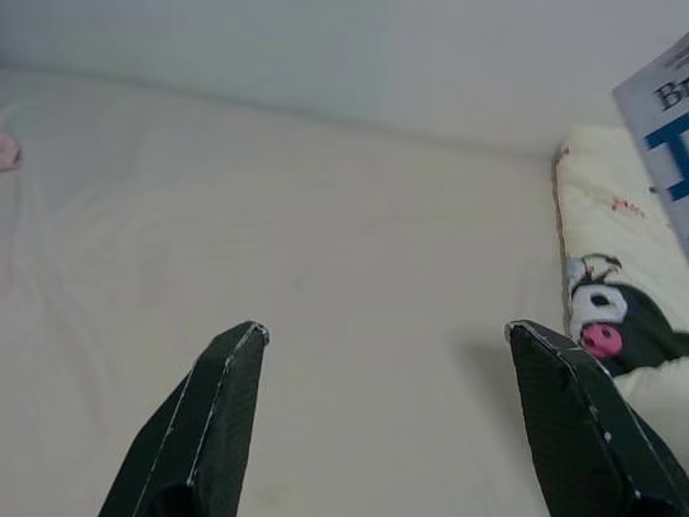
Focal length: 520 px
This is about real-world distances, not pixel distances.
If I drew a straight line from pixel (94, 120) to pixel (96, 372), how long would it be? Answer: 595 mm
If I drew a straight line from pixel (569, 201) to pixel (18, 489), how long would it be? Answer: 767 mm
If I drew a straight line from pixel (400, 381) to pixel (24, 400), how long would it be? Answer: 372 mm
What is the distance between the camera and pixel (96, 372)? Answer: 534 mm
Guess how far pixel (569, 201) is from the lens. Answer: 786 mm
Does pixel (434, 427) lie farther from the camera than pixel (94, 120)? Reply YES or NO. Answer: NO
